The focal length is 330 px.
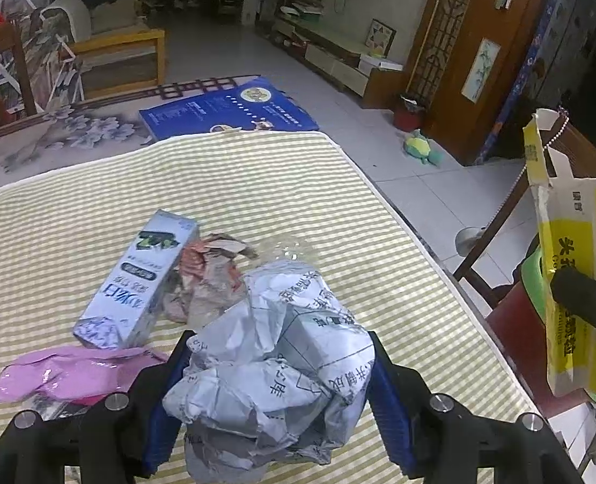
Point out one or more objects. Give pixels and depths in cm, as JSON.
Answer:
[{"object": "pale blue box", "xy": [140, 288], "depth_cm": 24.5}, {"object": "crumpled paper wad", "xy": [274, 379], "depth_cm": 8.0}, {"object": "striped tablecloth", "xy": [12, 272], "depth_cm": 25.6}, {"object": "pink wrapper", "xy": [65, 373], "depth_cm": 16.8}]

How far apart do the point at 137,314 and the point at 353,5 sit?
348.3 cm

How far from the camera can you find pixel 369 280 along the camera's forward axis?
0.343m

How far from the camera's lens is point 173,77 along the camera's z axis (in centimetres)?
235.3

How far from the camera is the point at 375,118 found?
241.4 cm

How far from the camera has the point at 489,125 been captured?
2.050 metres

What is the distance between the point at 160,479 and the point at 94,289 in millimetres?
186

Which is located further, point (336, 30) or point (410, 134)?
point (336, 30)

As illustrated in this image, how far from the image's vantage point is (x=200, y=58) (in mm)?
2747

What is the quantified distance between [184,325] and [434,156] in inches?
87.60

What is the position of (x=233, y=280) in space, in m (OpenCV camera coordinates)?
(-0.050, 0.030, 0.252)

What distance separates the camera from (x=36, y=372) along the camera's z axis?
0.162m

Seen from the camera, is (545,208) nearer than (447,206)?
Yes

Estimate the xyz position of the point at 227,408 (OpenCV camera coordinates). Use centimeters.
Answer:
(-1.7, 4.1, 7.3)

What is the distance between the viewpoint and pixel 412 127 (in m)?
2.315

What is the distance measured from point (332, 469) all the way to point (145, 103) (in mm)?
623

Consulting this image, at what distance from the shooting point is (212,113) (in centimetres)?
50.5

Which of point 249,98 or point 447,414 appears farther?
point 249,98
